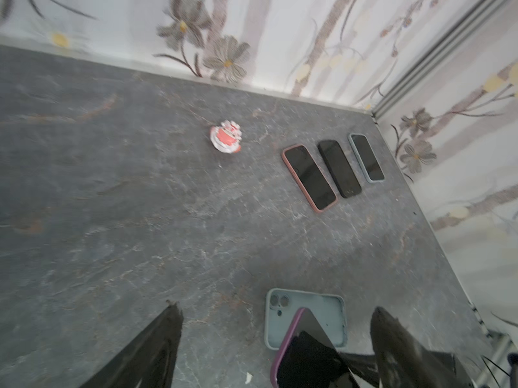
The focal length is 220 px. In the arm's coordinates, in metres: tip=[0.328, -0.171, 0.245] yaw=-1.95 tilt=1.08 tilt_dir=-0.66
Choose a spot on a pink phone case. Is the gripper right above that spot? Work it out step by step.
Pink phone case: at (287, 340)
Where the gripper would land: (186, 327)
Offset right in the picture ≈ 0.071 m
Offset up in the picture ≈ -0.011 m
Picture right, in the arm's axes = (cos(yaw), sin(yaw)) = (cos(-1.95), sin(-1.95)) = (-0.370, -0.929)
Picture up, in the arm's axes = (-sin(yaw), cos(yaw)) = (0.929, -0.370)
Move = offset right · picture right + offset up · picture up = 0.071 · (-0.370, -0.929) + (-0.011) · (0.929, -0.370) = (-0.036, -0.062) m
New position = tip + move = (0.328, -0.171) + (-0.036, -0.062) = (0.292, -0.233) m
Length of the move = √((-0.036)² + (-0.062)²) = 0.072 m
Lined up (within 0.02 m)? 0.072 ≥ 0.02, so no
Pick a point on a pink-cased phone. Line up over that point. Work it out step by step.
Pink-cased phone: at (319, 210)
Where the gripper would land: (186, 327)
Offset right in the picture ≈ 0.225 m
Offset up in the picture ≈ 0.198 m
Picture right, in the arm's axes = (cos(yaw), sin(yaw)) = (cos(-1.95), sin(-1.95)) = (-0.370, -0.929)
Picture up, in the arm's axes = (-sin(yaw), cos(yaw)) = (0.929, -0.370)
Move = offset right · picture right + offset up · picture up = 0.225 · (-0.370, -0.929) + 0.198 · (0.929, -0.370) = (0.101, -0.282) m
New position = tip + move = (0.328, -0.171) + (0.101, -0.282) = (0.429, -0.453) m
Length of the move = √(0.101² + (-0.282)²) = 0.300 m
Lined up already (within 0.02 m)? 0.300 ≥ 0.02, so no
